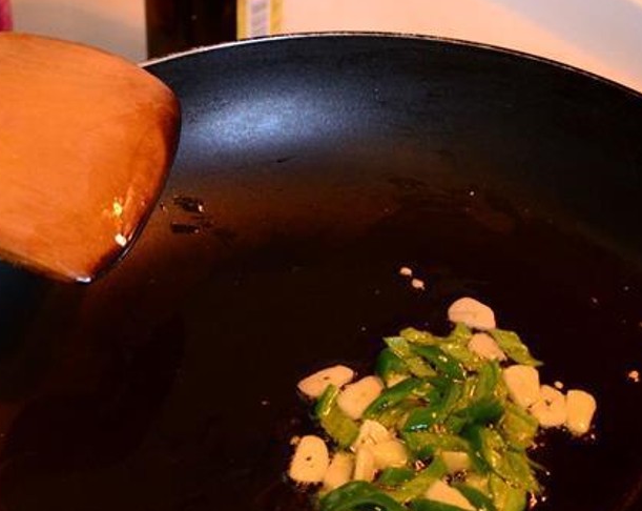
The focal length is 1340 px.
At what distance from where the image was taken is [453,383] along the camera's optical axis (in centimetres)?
69

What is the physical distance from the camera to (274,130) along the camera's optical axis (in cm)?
84

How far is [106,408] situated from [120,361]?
0.03 m

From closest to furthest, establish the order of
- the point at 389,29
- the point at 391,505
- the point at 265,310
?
the point at 391,505, the point at 265,310, the point at 389,29

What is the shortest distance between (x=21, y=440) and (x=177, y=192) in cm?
20

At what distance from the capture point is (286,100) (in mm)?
836

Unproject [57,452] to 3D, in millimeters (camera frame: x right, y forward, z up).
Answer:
(-132, 665, -99)

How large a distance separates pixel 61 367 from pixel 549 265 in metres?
0.29

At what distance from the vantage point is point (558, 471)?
0.67 metres

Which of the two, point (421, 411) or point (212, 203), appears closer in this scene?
point (421, 411)

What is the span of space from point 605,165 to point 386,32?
19 cm

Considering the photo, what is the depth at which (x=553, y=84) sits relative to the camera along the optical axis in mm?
802

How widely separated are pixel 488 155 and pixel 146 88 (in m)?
0.23

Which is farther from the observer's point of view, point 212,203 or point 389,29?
point 389,29

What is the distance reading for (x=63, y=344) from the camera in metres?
0.72

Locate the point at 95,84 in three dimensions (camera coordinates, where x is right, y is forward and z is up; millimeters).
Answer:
(-118, 702, 89)

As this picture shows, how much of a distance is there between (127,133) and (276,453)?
7.1 inches

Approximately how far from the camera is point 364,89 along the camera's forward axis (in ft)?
2.75

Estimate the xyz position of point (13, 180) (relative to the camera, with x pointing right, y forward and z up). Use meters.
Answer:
(-0.15, 0.66, 0.04)

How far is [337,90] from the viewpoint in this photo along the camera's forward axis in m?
0.84

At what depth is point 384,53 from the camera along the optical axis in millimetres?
822

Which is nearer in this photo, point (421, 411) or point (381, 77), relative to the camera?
point (421, 411)

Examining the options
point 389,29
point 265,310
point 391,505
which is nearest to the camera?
point 391,505
